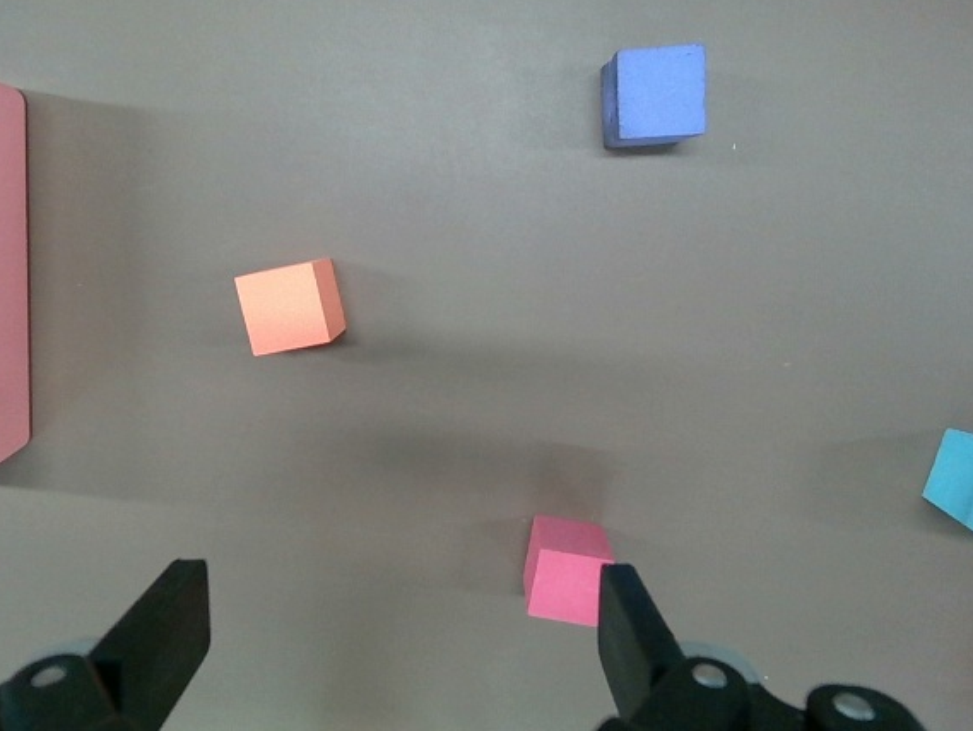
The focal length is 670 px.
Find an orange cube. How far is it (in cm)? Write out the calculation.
Pixel: (293, 310)
Edges: (283, 268), (300, 348)
Span in pixels = sqrt((300 - 283)^2 + (348 - 268)^2) = 82 px
Physical span: about 6.0 cm
Depth = focal length * physical span / span in pixels = 670 * 6.0 / 82 = 49.0 cm
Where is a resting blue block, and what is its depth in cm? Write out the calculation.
Pixel: (654, 88)
Edges: (654, 48), (654, 144)
Span in pixels = 144 - 48 = 96 px
Physical span: about 6.3 cm
Depth = focal length * physical span / span in pixels = 670 * 6.3 / 96 = 44.0 cm
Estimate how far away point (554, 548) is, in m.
0.52
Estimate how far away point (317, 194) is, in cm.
52.8
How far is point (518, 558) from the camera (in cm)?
57.7
